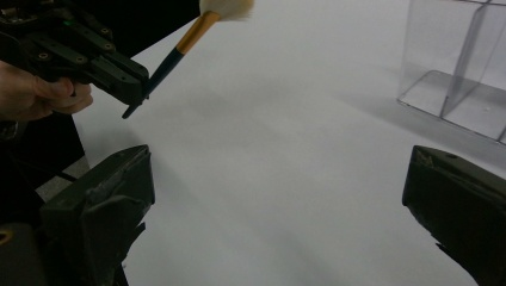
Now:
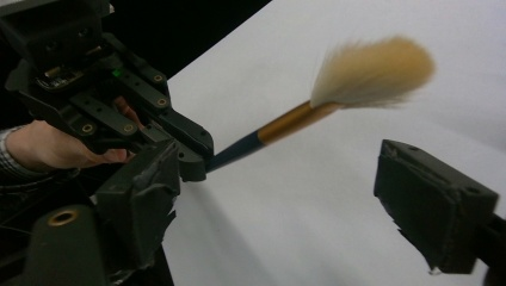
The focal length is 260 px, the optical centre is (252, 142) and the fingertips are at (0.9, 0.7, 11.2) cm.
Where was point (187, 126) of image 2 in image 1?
[128, 62]
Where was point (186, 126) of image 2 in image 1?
[127, 62]
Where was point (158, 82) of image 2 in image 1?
[104, 34]
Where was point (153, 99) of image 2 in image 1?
[100, 43]
